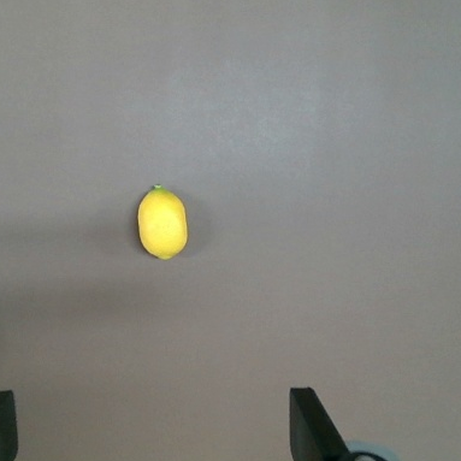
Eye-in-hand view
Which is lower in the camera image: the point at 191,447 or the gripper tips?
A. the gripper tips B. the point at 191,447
B. the point at 191,447
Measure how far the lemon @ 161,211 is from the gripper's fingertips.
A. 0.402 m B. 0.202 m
A. 0.402 m
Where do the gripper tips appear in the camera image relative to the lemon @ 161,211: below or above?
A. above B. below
B. below
